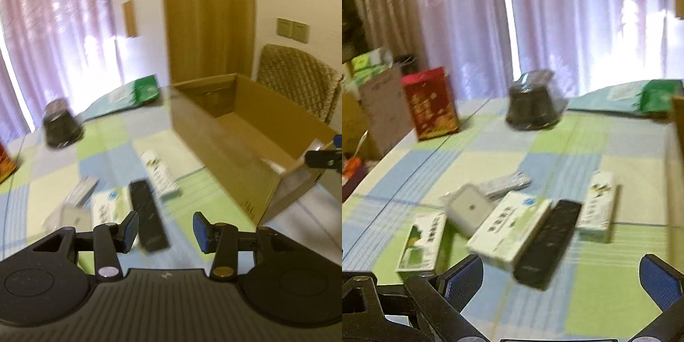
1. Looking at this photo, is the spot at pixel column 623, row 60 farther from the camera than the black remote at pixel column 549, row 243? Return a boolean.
True
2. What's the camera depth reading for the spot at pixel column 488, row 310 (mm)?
312 mm
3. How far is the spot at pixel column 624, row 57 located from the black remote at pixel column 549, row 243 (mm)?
1329 mm
